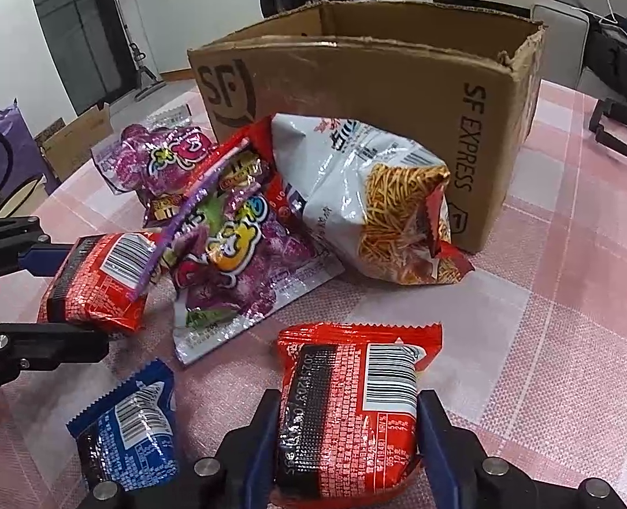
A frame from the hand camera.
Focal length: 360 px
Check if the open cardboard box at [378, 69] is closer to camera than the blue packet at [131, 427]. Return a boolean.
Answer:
false
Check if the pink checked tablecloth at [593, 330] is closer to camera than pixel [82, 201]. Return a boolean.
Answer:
true
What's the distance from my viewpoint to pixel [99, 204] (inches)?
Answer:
12 inches
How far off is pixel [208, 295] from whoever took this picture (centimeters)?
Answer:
16 centimeters
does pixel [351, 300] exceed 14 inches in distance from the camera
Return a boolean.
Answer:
false
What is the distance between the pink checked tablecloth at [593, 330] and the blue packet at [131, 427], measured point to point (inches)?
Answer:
9 inches
